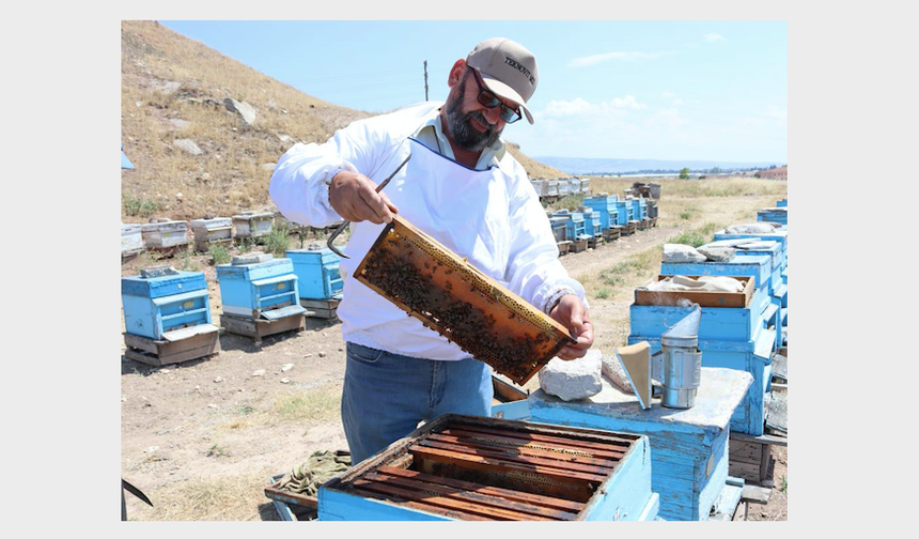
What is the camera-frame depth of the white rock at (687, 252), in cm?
498.8
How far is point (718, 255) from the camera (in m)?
5.016
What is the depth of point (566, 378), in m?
3.090
